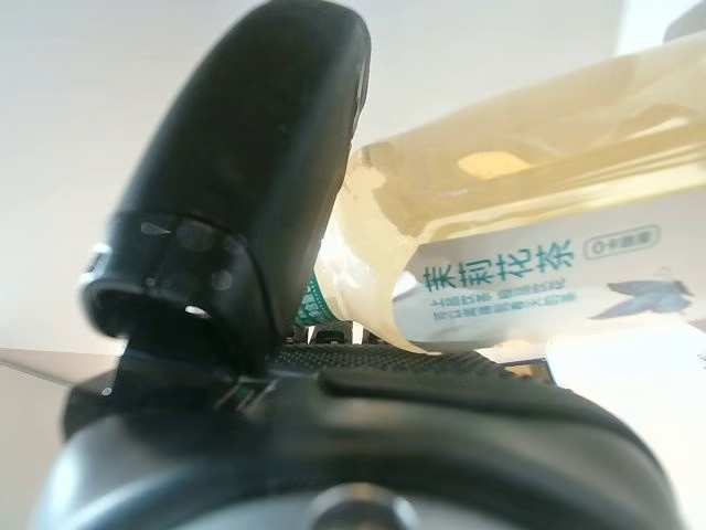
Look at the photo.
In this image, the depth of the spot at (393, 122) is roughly 8.6 in.
